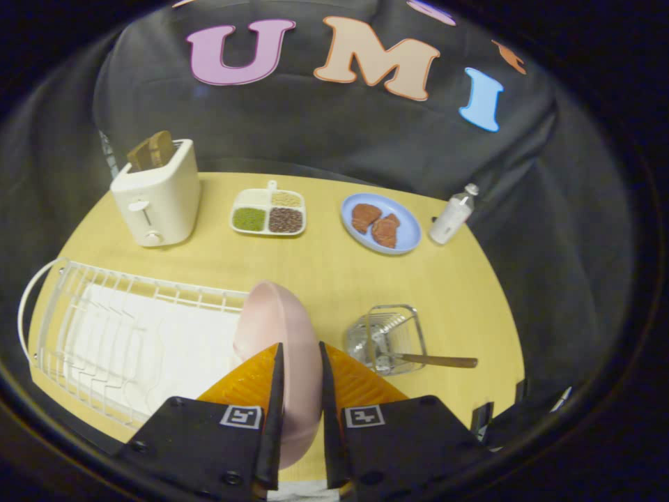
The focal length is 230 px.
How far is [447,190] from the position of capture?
0.772m

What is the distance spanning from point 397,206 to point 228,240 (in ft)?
1.397

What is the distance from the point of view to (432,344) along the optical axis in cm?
35.9

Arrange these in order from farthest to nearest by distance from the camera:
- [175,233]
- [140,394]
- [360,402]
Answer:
[175,233]
[140,394]
[360,402]

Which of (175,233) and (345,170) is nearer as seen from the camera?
(175,233)

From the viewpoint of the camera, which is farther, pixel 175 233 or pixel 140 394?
pixel 175 233

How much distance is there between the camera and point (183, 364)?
0.242 metres

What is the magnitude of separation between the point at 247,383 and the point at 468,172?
3.001ft

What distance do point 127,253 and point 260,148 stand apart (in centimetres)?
53.4

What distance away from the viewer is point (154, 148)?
11.15 inches

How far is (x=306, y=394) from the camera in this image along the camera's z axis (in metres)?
0.085

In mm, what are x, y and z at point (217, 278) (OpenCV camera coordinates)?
(-206, 55, 362)

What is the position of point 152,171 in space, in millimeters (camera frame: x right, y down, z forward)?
(-303, -164, 273)

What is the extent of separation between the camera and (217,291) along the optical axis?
32.7cm

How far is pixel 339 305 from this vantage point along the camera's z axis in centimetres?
37.9

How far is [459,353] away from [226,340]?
0.420 m

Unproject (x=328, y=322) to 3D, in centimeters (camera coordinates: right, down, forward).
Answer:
(-0.7, 13.2, 35.3)

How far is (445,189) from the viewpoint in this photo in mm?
767

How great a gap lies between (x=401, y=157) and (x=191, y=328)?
2.554 ft

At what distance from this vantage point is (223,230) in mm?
439

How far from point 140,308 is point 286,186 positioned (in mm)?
487

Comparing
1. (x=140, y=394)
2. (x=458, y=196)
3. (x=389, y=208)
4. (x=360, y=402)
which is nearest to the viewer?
(x=360, y=402)

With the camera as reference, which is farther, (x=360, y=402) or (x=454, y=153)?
(x=454, y=153)
